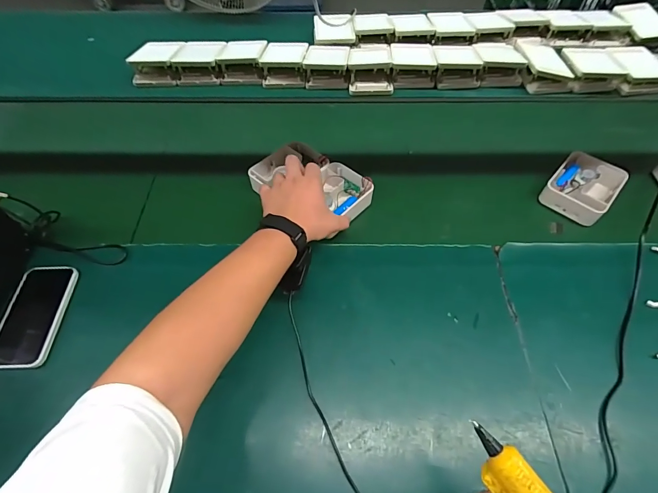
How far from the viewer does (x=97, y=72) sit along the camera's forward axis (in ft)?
3.21

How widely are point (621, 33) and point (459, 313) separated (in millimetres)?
978

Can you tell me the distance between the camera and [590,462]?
1.379ft

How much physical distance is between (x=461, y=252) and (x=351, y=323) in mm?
217

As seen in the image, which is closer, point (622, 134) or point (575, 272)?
point (575, 272)

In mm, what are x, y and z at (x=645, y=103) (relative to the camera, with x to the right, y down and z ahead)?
(698, -315, 787)

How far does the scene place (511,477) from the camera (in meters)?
0.30

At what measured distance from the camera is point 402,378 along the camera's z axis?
471mm

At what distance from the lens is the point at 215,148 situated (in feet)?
4.24

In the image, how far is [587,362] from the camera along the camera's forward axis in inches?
18.84

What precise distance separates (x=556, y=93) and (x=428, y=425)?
2.642ft

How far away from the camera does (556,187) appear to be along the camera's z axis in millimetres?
619

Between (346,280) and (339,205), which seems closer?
(346,280)

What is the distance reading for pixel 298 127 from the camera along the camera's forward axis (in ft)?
4.46

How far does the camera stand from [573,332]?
0.50 meters

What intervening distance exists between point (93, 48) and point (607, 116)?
4.313 feet

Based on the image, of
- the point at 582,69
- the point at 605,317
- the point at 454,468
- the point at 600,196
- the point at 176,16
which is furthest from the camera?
the point at 176,16

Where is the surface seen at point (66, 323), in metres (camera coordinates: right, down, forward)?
(-0.377, 0.111, 0.513)

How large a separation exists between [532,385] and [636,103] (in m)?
0.73

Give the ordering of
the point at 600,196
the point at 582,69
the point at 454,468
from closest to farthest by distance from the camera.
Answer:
the point at 454,468 < the point at 600,196 < the point at 582,69

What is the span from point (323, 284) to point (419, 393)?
0.20 m

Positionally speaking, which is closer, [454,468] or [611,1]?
[454,468]

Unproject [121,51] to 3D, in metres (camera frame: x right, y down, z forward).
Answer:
(-0.583, -0.548, 1.002)
